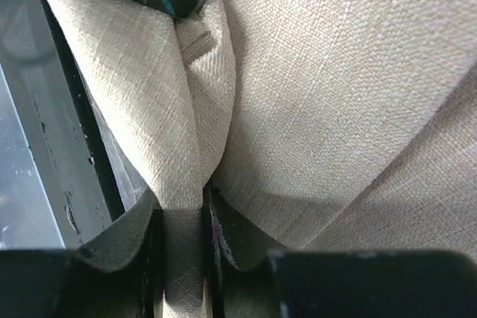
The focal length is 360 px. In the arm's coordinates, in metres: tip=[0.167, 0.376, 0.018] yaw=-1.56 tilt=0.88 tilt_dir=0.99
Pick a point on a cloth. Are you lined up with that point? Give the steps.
Cloth: pixel (355, 15)
Where the gripper would land if lowered straight down: (193, 181)
Error right in the picture ≈ 0.058 m
Error up in the picture ≈ 0.071 m
Picture right, in the arm's axes = (cos(yaw), sin(yaw)) = (cos(-1.56), sin(-1.56)) = (0.011, -1.000)
Picture up, in the arm's axes = (-sin(yaw), cos(yaw)) = (1.000, 0.011)
Move = error right * picture right + error up * picture up = 0.058 * (0.011, -1.000) + 0.071 * (1.000, 0.011) = (0.072, -0.057) m
Target = tip + move = (0.167, 0.376) + (0.072, -0.057) = (0.239, 0.319) m
Length of the move = sqrt(0.072^2 + (-0.057)^2) = 0.092 m
Lined up (within 0.02 m)? 0.092 >= 0.02, so no
